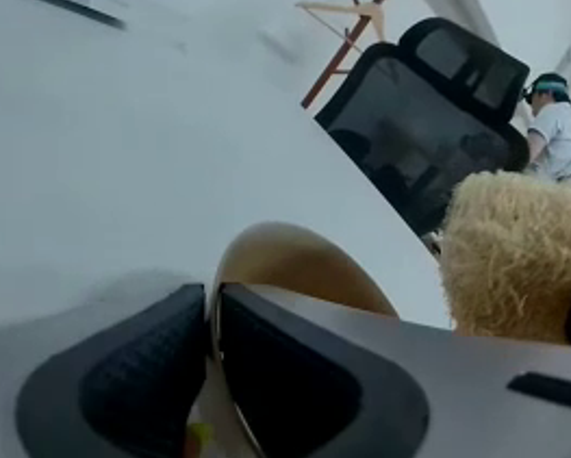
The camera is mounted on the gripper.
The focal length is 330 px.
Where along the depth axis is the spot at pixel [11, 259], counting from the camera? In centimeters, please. 13.4 centimeters.
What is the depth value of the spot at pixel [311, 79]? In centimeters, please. 133.7 centimeters.
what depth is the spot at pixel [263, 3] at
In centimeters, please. 93.9 centimeters.
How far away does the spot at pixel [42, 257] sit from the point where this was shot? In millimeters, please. 148 millimeters.
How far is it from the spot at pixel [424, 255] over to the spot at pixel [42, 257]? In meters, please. 0.471 meters.
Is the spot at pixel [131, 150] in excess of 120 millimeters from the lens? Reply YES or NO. YES.
